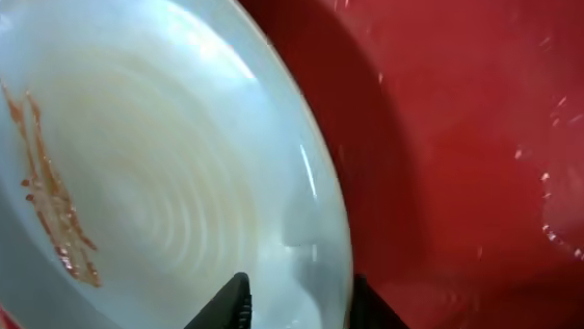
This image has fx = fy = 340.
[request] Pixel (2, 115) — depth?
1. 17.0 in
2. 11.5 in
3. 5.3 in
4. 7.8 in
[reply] 3
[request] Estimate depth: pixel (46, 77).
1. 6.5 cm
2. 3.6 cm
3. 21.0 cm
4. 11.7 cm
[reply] 4
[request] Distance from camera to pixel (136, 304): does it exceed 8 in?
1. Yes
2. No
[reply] 2
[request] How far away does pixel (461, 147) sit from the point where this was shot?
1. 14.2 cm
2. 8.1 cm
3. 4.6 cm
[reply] 2
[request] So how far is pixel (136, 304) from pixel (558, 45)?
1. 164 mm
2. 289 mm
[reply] 1
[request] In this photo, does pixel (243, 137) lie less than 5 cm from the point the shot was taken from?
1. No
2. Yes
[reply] 1
